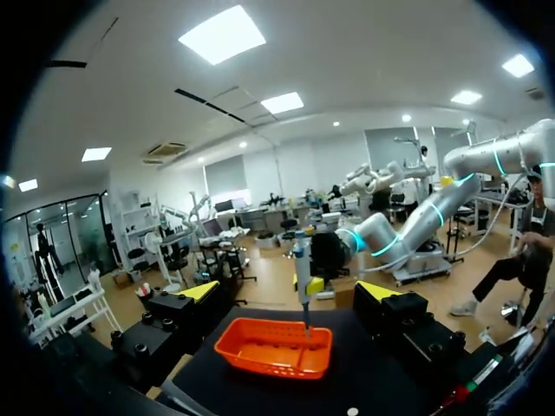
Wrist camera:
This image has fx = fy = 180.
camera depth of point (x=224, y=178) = 18 feet
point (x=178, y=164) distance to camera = 14 feet
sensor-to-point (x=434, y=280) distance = 5 feet
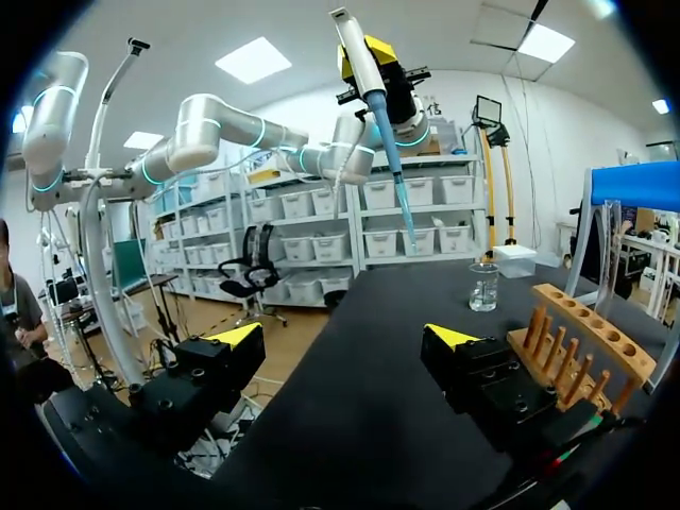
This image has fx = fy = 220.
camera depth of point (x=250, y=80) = 6 feet
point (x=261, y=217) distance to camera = 7 feet
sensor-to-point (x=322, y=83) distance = 7 feet
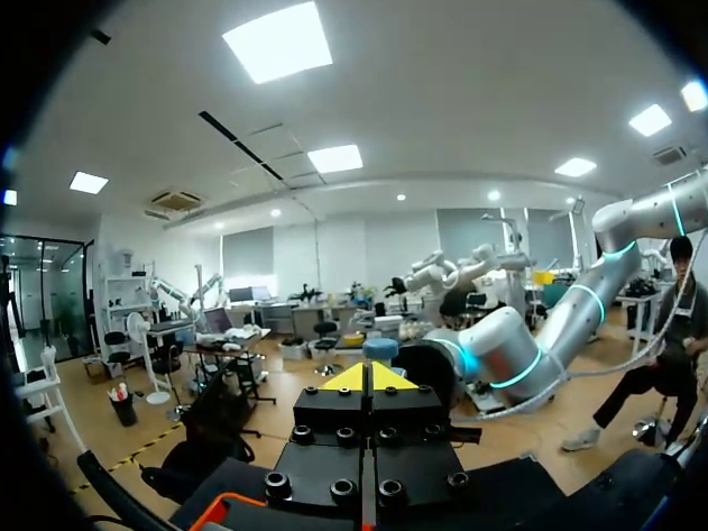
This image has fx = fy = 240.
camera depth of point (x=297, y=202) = 13 feet
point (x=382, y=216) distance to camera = 16 feet
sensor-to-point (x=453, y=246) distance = 16 feet
